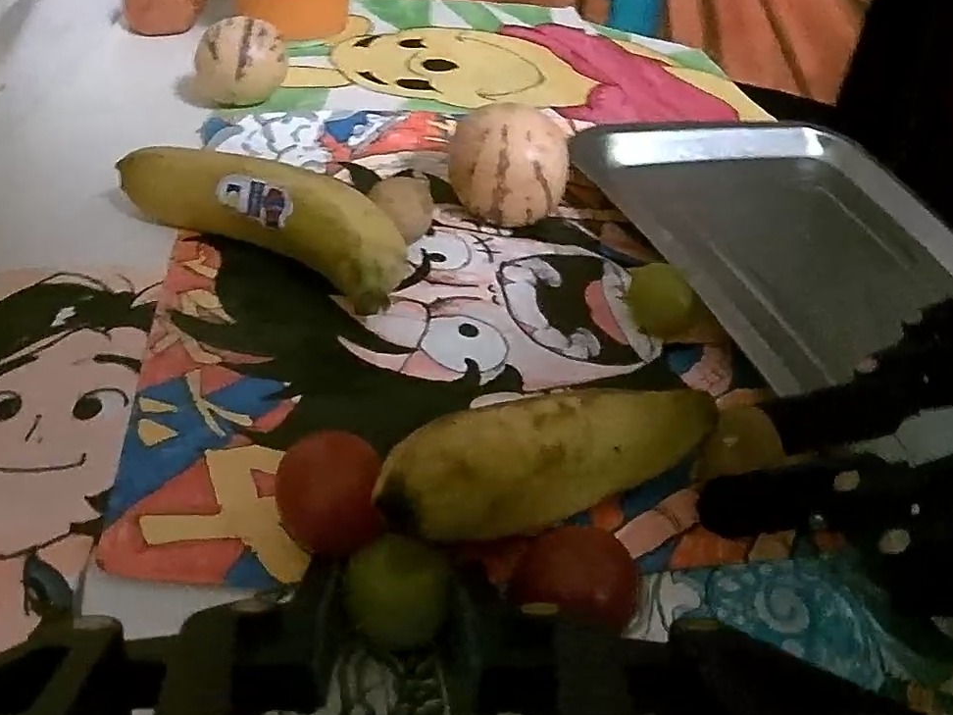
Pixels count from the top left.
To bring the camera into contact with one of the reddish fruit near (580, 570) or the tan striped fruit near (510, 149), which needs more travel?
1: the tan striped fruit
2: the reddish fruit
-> 1
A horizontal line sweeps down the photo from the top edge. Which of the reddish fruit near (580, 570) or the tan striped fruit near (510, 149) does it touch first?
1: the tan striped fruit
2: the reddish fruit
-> 1
